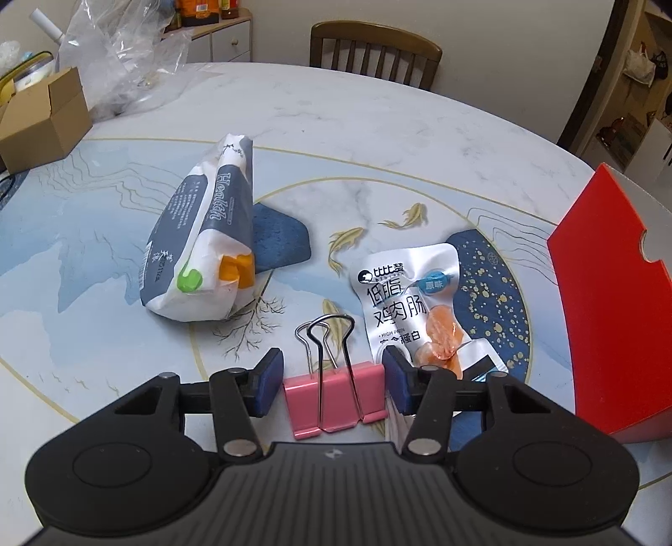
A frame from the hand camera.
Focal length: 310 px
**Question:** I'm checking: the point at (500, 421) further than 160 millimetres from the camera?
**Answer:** No.

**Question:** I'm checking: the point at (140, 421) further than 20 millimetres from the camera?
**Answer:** Yes.

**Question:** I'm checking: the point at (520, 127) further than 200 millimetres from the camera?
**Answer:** Yes.

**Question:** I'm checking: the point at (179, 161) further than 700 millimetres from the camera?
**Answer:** No.

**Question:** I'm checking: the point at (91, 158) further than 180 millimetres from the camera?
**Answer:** Yes.

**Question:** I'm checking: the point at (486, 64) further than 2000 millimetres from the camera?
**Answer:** No.

